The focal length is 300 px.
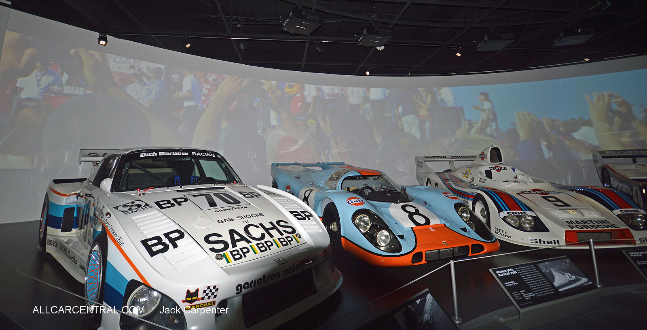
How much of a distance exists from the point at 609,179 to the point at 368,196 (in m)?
5.86

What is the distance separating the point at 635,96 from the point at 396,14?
6.98m

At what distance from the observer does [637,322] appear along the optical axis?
1828 millimetres

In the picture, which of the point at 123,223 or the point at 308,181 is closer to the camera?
the point at 123,223

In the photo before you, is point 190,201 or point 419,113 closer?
point 190,201

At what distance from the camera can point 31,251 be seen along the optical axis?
315cm

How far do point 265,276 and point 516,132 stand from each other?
9.07 meters

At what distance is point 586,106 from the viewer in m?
8.07

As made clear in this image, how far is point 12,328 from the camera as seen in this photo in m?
1.64

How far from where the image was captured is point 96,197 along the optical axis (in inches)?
86.0

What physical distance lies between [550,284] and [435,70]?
330 inches

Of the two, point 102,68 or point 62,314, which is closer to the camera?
point 62,314

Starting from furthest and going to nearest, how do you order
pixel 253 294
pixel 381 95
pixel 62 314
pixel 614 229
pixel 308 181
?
pixel 381 95 → pixel 308 181 → pixel 614 229 → pixel 62 314 → pixel 253 294

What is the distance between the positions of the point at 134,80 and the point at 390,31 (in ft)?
17.1

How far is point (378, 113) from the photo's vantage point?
8328 millimetres

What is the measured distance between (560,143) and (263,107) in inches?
323

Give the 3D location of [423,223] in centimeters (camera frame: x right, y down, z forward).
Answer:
(96, 57, 286)

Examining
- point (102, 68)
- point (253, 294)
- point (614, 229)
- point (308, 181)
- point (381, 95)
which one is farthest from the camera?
point (381, 95)

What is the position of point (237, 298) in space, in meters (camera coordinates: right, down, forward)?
(-0.42, 0.66, 1.45)

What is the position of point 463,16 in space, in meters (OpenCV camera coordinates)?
(3.01, -3.20, 6.37)

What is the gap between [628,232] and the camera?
306 centimetres

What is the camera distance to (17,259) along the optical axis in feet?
9.50

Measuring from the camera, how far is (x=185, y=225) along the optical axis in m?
1.72
